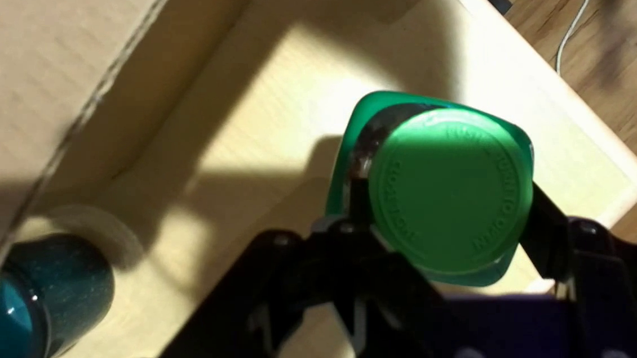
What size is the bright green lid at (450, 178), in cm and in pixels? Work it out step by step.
Physical size ~ 5.5 cm
Endpoints: (450, 108), (450, 273)
Apparent size = 273 - 108 = 165 px
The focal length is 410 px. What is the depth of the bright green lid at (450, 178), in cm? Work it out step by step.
Depth = focal length * physical size / apparent size = 410 * 5.5 / 165 = 13.7 cm
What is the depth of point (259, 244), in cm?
11.3
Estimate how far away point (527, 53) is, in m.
0.378
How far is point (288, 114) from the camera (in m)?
0.374
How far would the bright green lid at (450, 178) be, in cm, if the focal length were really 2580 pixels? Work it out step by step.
Depth = focal length * physical size / apparent size = 2580 * 5.5 / 165 = 86.0 cm
